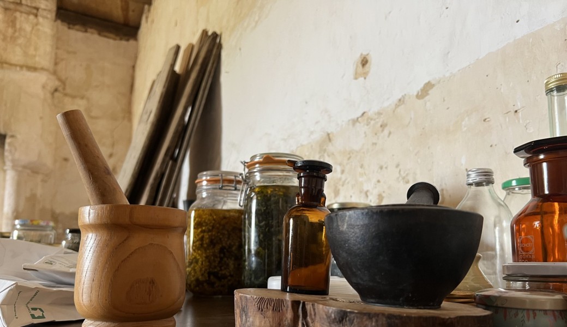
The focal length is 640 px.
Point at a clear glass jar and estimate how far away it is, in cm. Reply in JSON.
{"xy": [265, 214], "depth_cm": 99.5}
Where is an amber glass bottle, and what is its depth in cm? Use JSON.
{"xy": [307, 232], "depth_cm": 75.2}
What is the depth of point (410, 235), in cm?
58.5
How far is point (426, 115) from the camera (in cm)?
94.9
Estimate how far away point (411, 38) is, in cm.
99.3
